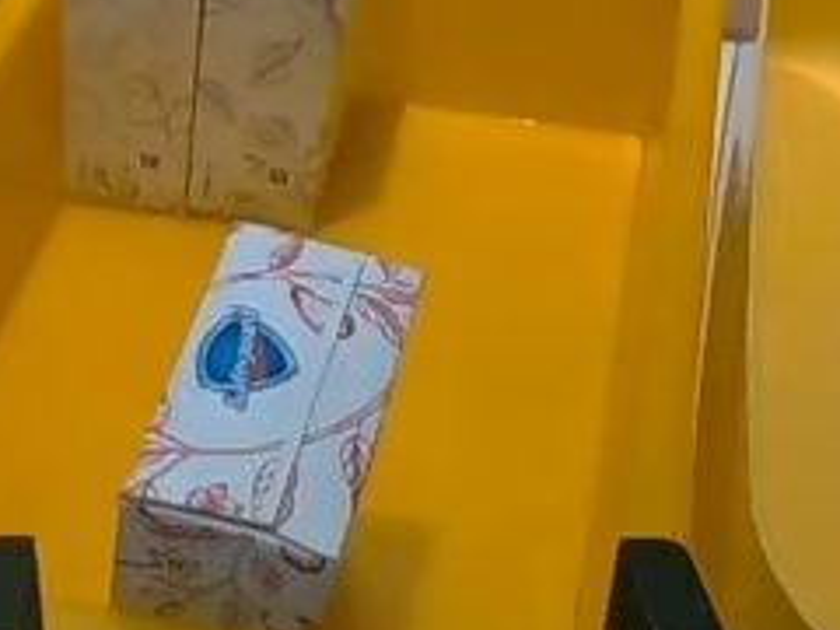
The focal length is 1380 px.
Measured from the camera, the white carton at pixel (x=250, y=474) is 20.9 cm away.
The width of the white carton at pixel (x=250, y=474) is 3.4 cm.
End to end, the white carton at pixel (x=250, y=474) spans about 6.7 cm.
